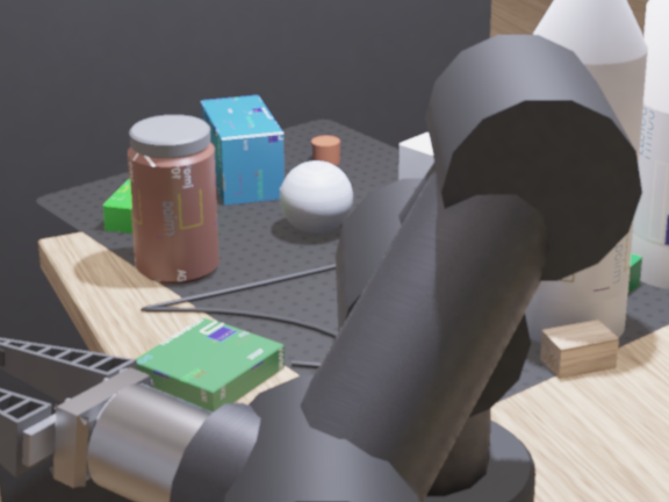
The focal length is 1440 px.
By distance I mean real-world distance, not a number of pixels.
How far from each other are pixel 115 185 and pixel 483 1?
613 mm

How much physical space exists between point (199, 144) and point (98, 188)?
268 mm

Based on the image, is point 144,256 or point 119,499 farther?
point 119,499

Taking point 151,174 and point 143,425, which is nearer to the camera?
point 143,425

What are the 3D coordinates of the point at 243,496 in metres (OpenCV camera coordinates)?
(-0.046, 0.123, 0.726)

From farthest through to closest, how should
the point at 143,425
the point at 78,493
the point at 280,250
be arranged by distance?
1. the point at 78,493
2. the point at 280,250
3. the point at 143,425

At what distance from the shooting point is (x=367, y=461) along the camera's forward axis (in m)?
0.734

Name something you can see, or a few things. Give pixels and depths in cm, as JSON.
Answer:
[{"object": "box", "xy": [245, 149], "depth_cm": 137.2}, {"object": "cap", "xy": [325, 150], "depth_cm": 147.1}]

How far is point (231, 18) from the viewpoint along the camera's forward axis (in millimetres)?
1690

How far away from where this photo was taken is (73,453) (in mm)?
808

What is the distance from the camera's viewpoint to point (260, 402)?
0.794m

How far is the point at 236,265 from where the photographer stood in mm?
1271

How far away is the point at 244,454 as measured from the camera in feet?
2.480

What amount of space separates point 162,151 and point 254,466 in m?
0.495

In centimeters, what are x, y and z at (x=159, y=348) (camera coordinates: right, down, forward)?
(-13.3, 7.4, 109.4)

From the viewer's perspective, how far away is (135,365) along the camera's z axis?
881 millimetres

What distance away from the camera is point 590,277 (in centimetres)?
110.7

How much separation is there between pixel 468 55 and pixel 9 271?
3.171 ft
